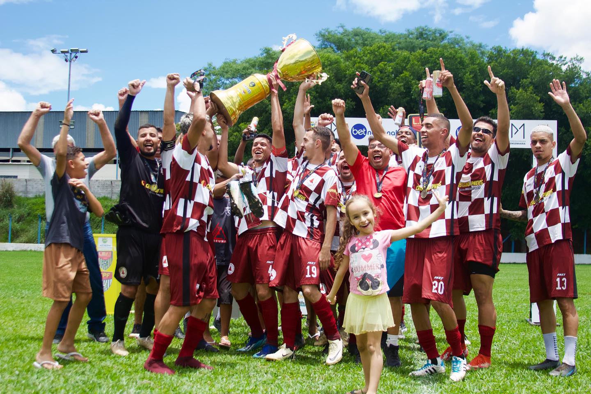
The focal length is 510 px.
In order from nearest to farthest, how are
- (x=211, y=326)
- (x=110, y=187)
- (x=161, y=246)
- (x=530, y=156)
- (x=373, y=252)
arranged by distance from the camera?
(x=373, y=252) < (x=161, y=246) < (x=211, y=326) < (x=530, y=156) < (x=110, y=187)

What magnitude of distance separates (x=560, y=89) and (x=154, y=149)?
4394 millimetres

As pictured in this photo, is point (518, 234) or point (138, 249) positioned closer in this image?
point (138, 249)

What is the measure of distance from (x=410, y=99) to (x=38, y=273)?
21024 mm

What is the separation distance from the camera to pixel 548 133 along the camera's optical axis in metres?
5.37

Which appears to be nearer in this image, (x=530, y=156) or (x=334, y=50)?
(x=530, y=156)

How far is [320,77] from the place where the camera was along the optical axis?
6316mm

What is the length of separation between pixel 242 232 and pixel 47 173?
211 cm

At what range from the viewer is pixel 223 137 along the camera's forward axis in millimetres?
5820

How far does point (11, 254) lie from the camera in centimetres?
2653

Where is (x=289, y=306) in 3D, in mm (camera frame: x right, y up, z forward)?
(-69, -1193, 5539)

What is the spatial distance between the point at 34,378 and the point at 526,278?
56.5 ft

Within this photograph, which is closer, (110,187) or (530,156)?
(530,156)

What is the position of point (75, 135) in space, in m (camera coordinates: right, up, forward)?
(-22.05, 6.12, 50.94)

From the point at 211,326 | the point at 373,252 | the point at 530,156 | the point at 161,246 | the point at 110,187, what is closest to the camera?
the point at 373,252

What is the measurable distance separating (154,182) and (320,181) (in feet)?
5.97

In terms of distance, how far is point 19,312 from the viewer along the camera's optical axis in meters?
7.85

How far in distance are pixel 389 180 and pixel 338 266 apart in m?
1.11

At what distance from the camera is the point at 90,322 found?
595 centimetres

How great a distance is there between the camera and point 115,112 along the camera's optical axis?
49.0 metres

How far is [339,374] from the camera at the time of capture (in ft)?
15.6

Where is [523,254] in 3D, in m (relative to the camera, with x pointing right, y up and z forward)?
(13.42, -3.41, 29.94)

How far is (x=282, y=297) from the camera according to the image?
569 centimetres
